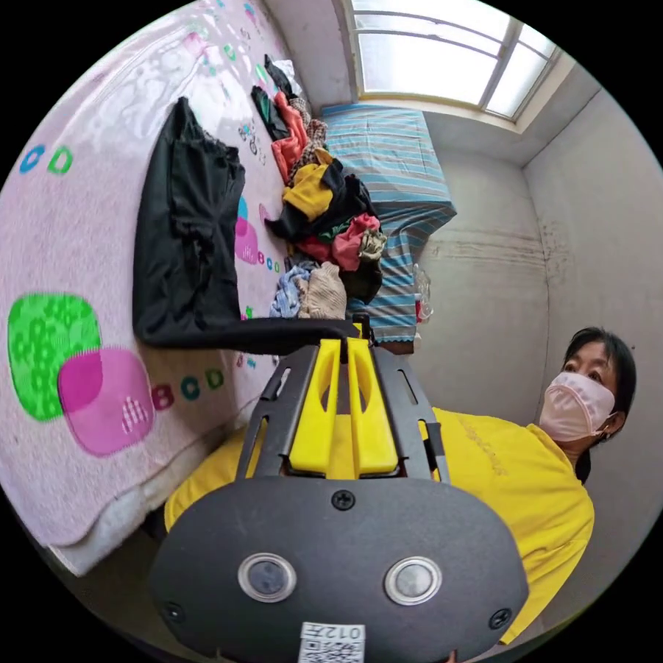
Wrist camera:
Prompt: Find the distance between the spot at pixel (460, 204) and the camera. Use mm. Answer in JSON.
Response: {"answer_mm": 1727}

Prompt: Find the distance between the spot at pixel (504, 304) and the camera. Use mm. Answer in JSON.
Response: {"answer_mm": 1703}

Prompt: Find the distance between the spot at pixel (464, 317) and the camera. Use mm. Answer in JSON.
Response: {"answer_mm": 1835}

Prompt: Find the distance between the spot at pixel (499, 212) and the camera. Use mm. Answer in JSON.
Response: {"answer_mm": 1609}

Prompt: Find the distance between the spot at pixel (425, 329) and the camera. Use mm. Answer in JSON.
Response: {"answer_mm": 1939}

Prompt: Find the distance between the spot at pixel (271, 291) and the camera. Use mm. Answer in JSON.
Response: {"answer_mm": 702}

